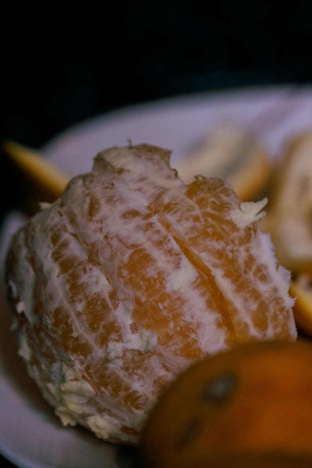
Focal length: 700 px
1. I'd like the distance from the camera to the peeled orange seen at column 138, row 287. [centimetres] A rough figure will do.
16 cm
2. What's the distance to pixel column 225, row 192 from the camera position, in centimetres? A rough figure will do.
17 cm
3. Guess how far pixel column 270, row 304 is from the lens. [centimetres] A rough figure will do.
17 cm
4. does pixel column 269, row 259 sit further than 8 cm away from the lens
yes
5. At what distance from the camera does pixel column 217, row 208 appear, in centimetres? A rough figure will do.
17 cm
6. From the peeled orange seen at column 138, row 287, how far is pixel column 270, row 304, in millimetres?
32 mm
